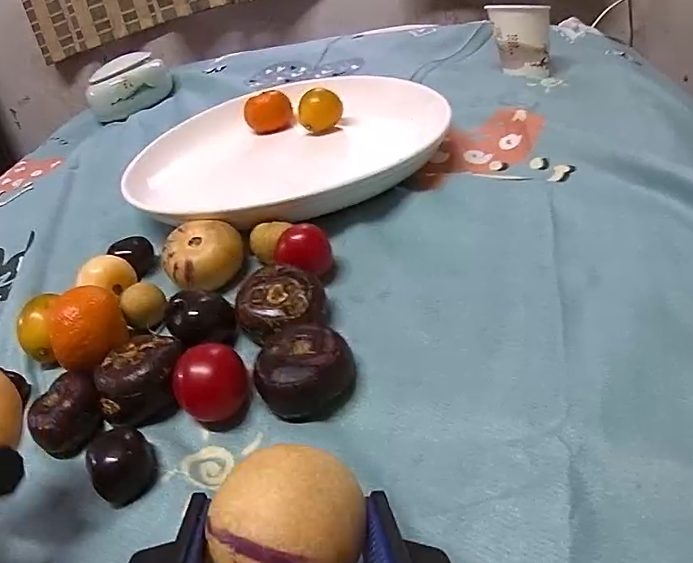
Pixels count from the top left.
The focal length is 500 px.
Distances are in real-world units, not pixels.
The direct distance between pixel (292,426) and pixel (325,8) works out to 49.4 inches.
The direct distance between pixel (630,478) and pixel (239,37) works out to 54.7 inches.
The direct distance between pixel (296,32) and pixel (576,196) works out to 45.6 inches.
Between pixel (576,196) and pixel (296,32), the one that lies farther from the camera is pixel (296,32).
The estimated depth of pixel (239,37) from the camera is 49.2 inches.
